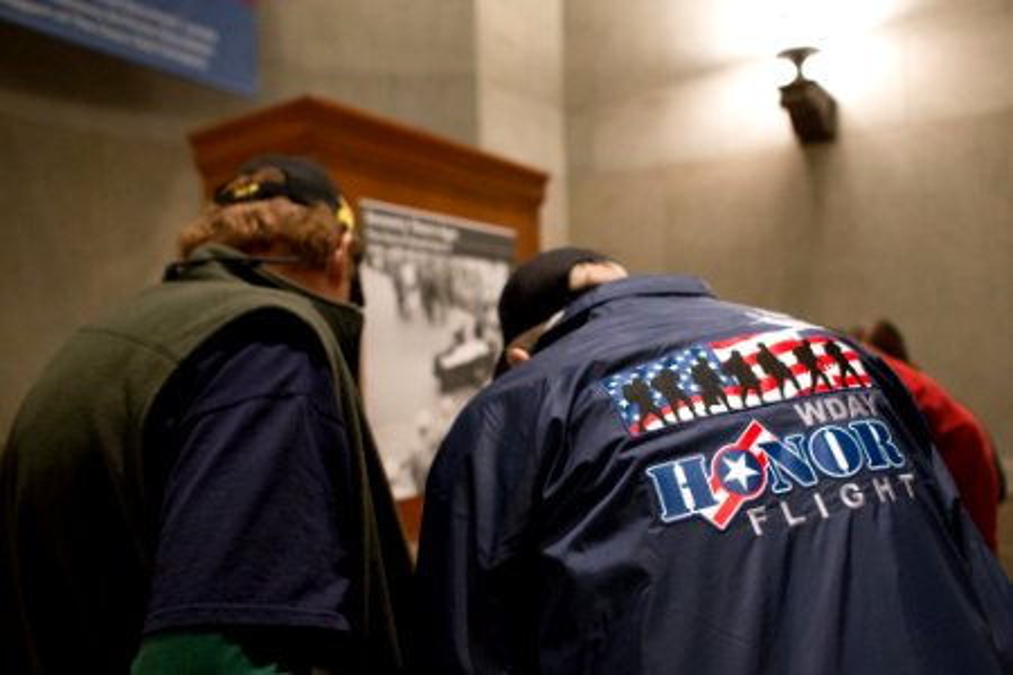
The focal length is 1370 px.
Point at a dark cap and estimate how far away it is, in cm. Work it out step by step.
Location: (289, 187)
Edge pixels: (223, 183), (341, 194)
Apparent span = √((341 - 223)² + (194 - 183)²) = 119 px
Actual span ≈ 13.3 cm
Distance = focal length · actual span / apparent span = 1370 · 13.3 / 119 = 153.1 cm
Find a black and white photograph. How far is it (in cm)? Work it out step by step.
Location: (426, 327)
Edge pixels: (406, 498), (440, 214)
Apparent span = √((440 - 406)² + (498 - 214)²) = 286 px
Actual span ≈ 51.4 cm
Distance = focal length · actual span / apparent span = 1370 · 51.4 / 286 = 246.2 cm
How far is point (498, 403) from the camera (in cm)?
143.0
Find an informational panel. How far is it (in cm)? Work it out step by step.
Location: (406, 226)
Edge pixels: (343, 104), (415, 536)
Apparent span = √((415 - 343)² + (536 - 104)²) = 438 px
Actual span ≈ 77.4 cm
Distance = focal length · actual span / apparent span = 1370 · 77.4 / 438 = 242.1 cm
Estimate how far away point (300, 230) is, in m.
1.523
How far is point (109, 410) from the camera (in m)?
1.329
